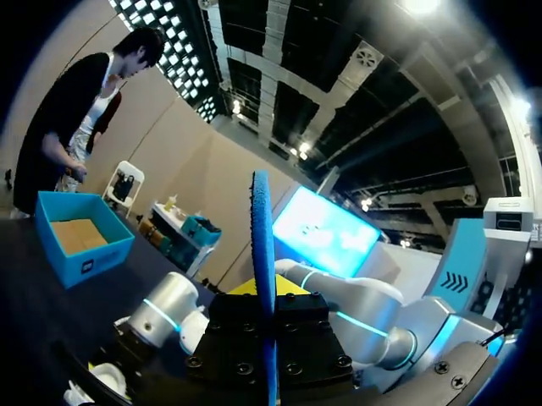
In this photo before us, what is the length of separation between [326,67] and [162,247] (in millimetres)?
5209

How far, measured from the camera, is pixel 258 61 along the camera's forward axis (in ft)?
14.053

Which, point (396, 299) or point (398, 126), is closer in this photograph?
point (396, 299)

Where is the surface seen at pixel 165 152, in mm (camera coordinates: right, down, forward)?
(-1427, -746, 2083)

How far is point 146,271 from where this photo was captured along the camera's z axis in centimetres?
62.7

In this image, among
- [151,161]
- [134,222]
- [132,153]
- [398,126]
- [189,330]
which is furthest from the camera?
[398,126]

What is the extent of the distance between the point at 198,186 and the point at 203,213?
0.392m

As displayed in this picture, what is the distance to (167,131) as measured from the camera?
1.955m

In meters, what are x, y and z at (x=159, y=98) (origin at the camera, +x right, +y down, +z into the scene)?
(-1.370, -1.353, 1.616)

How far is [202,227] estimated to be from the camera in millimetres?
1561

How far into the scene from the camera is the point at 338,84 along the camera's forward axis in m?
3.779

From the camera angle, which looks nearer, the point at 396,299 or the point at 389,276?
the point at 396,299

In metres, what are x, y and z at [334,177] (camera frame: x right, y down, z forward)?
(2.770, -1.283, 7.297)

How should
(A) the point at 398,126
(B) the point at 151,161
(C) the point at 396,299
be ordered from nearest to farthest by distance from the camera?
1. (C) the point at 396,299
2. (B) the point at 151,161
3. (A) the point at 398,126

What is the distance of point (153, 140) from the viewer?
187.0 centimetres

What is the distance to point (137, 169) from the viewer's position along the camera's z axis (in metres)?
1.811

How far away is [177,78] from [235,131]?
423.4 cm

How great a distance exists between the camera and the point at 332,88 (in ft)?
13.211

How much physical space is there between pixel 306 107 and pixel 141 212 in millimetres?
5645

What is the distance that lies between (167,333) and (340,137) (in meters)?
6.663

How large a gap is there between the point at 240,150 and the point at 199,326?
7.666 feet

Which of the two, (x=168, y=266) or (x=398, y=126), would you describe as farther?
(x=398, y=126)

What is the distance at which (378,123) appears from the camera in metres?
4.086
